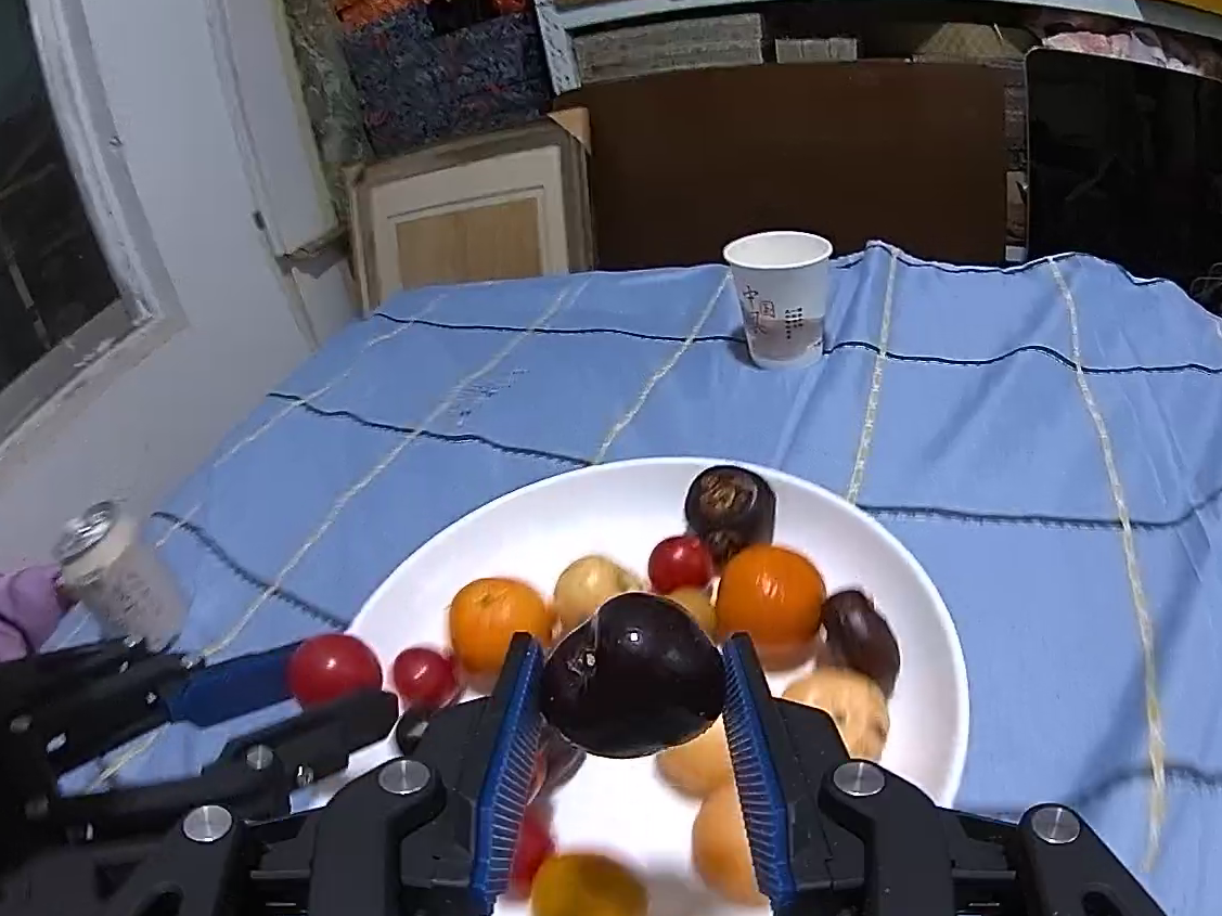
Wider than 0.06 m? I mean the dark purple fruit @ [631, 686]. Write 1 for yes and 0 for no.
0
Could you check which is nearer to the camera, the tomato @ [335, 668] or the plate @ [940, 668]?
I'd say the tomato.
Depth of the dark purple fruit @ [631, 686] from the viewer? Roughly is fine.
That's 0.11 m.
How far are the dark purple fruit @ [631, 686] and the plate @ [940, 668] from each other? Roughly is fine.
Around 0.16 m, point to point.
